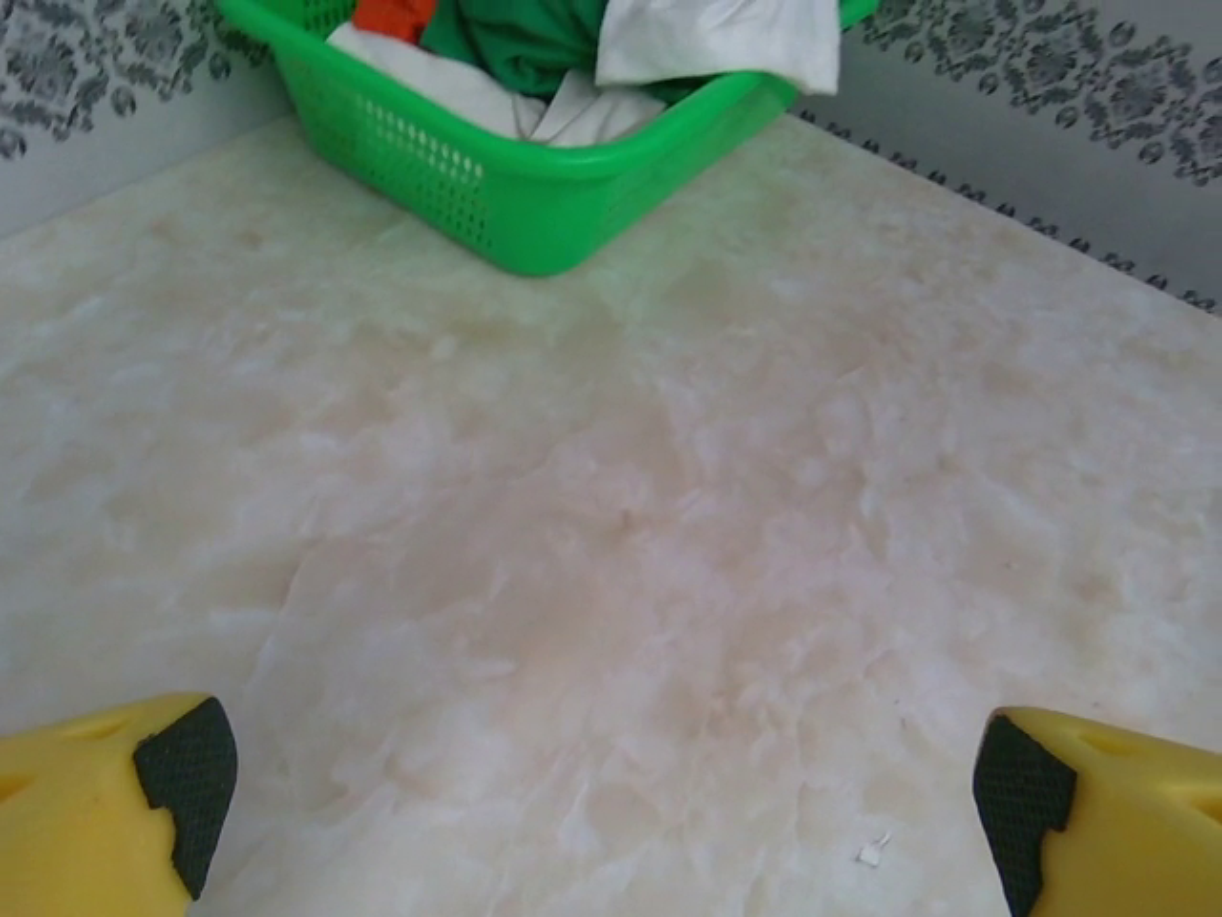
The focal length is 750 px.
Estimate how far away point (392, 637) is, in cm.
28.3
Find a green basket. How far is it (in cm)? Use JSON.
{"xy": [537, 209], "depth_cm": 35.5}
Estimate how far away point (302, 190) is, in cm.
43.2
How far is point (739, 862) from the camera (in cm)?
25.2
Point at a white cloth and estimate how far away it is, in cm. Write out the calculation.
Location: (652, 39)
Opposite edges: (598, 47), (839, 47)
Size in pixels = 839 − 598 = 241 px
Physical size ≈ 12.9 cm
Depth = focal length × physical size ÷ size in pixels = 750 × 12.9 ÷ 241 = 40.1 cm
